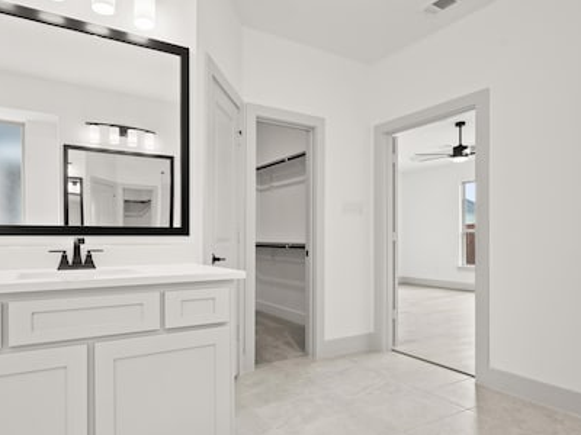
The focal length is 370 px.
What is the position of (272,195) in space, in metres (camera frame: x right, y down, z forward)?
(-0.31, -0.30, 5.11)

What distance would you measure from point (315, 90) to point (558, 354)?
266 cm

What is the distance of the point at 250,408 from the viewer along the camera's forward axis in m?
2.29

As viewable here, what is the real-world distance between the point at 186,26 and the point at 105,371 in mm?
1827

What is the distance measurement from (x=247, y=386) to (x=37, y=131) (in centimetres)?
214

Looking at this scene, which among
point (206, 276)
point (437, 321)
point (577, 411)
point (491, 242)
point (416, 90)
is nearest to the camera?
point (206, 276)

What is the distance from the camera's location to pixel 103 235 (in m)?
1.70

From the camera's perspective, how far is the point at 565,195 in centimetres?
265

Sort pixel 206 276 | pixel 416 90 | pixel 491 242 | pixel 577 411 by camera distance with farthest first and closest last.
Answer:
1. pixel 416 90
2. pixel 491 242
3. pixel 577 411
4. pixel 206 276

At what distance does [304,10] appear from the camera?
2959 millimetres

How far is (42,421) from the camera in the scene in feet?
3.50

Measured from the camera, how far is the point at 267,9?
2.89m

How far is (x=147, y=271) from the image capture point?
4.88ft

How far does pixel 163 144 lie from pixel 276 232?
322cm

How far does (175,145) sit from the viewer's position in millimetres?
1923

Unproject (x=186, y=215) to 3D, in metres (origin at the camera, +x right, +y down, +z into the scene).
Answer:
(-0.58, -0.01, 1.93)

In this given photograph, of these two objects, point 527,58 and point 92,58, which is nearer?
point 92,58

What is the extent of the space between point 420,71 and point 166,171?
2.61 m

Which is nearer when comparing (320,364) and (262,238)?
(320,364)

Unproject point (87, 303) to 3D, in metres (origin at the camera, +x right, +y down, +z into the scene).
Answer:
(-0.72, 0.30, 1.17)

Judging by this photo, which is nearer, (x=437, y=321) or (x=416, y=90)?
(x=416, y=90)

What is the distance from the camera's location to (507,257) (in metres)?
2.90

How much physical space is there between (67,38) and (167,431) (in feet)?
5.99
